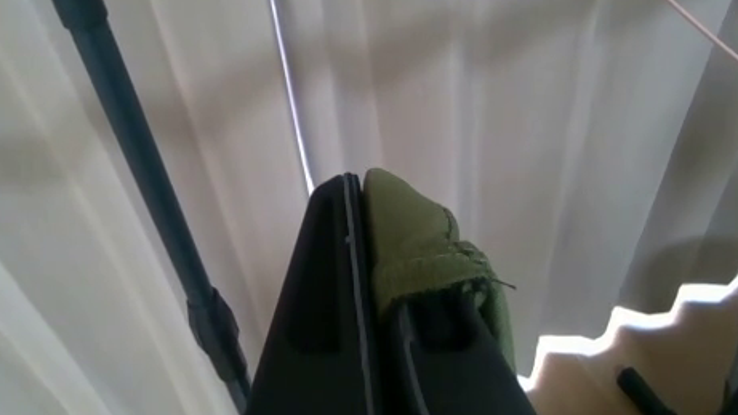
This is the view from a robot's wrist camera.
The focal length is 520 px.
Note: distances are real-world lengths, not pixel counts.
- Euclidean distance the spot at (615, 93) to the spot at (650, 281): 53.5 cm.
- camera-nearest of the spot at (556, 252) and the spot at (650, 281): The spot at (556, 252).
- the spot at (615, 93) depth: 79.1 cm.
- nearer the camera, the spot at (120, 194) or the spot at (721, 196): The spot at (120, 194).
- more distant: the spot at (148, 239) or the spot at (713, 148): The spot at (713, 148).
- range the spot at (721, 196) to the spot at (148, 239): 100.3 cm.
